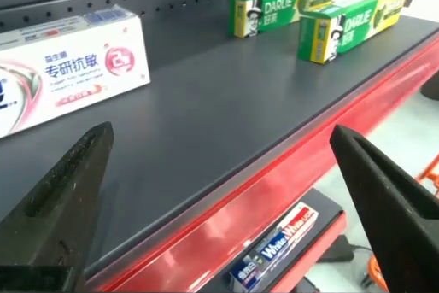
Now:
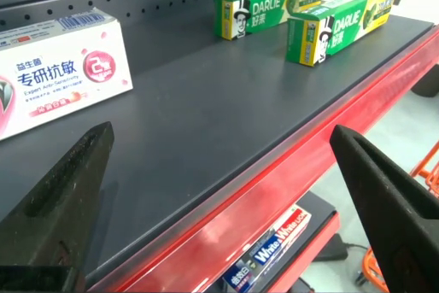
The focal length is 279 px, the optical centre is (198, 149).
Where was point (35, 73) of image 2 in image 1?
[61, 65]
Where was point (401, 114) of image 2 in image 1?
[410, 116]
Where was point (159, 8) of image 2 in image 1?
[173, 7]
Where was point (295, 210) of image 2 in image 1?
[302, 208]
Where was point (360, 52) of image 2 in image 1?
[370, 51]
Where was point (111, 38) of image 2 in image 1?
[132, 34]
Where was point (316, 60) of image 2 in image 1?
[327, 58]
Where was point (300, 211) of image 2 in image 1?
[307, 209]
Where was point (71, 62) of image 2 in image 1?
[94, 56]
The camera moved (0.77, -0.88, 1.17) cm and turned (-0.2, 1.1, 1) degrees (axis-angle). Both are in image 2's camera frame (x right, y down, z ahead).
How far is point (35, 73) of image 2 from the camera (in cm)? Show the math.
Match in image 1: (61, 65)
Lens distortion: small
With the camera's turn undone = (61, 65) rotated by (0.2, -1.1, -1) degrees = (53, 66)
Shift in x = 53 - 35 = 18 px
Pixels from centre = 53 - 198 = -145 px
Depth = (focal length · move right - pixels from centre · move ahead) / shift = (279 · 0.77 - (-145) · 1.17) / 18 = (214.83 - (-169.65)) / 18 = 384.48 / 18 = 21.4 cm
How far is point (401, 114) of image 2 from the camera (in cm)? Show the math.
Match in image 1: (410, 116)
Lens distortion: small
With the camera's turn undone = (410, 116) rotated by (0.2, -1.1, -1) degrees = (401, 112)
Shift in y = 112 - 114 = -2 px, too small to triangulate
Depth ≈ 173.1 cm
